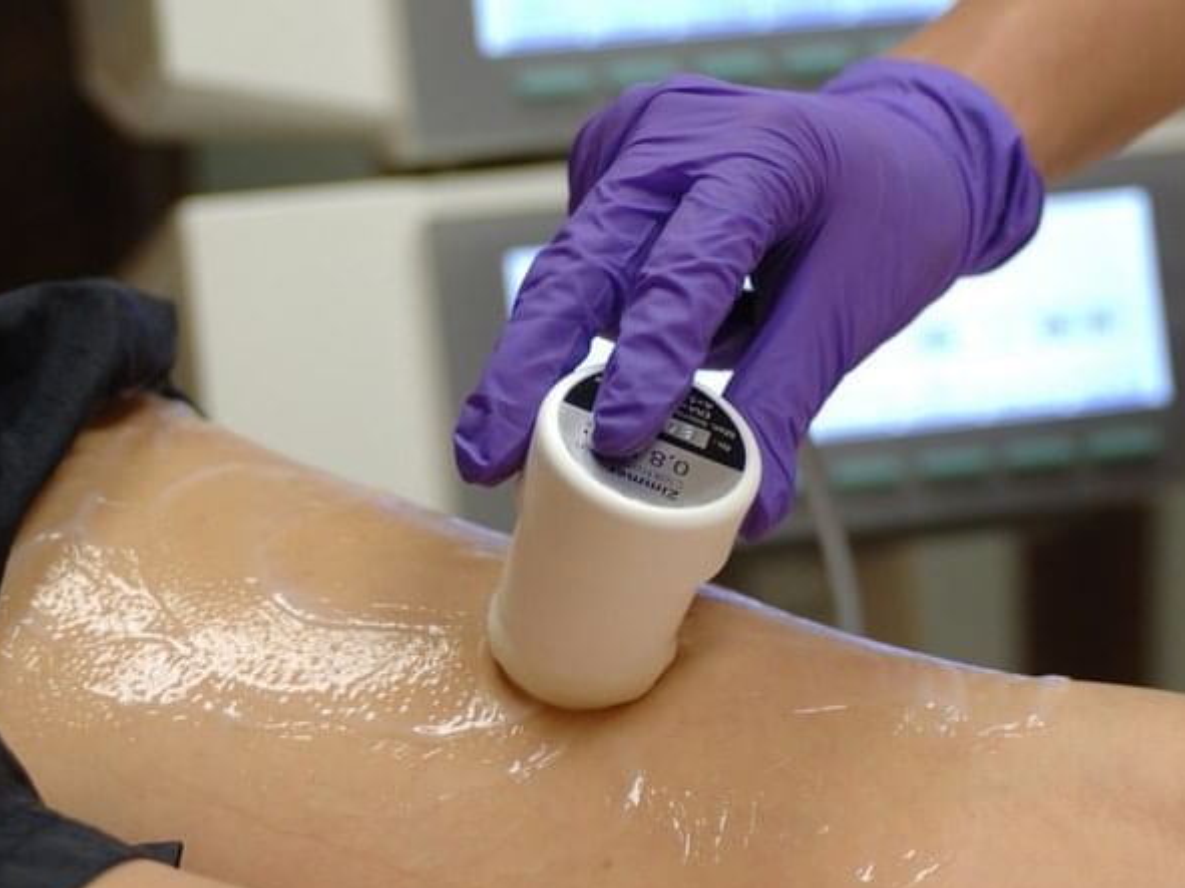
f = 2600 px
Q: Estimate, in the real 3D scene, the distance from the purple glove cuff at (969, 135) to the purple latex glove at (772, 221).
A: 11.5 cm
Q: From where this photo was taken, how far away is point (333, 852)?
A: 64.4 cm
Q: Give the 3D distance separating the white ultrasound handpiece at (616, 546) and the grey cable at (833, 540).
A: 29.1 cm
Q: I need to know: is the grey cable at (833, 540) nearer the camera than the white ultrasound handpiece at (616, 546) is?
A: no
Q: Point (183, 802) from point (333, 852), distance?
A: 4.0 cm
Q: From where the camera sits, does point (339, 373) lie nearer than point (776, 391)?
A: no
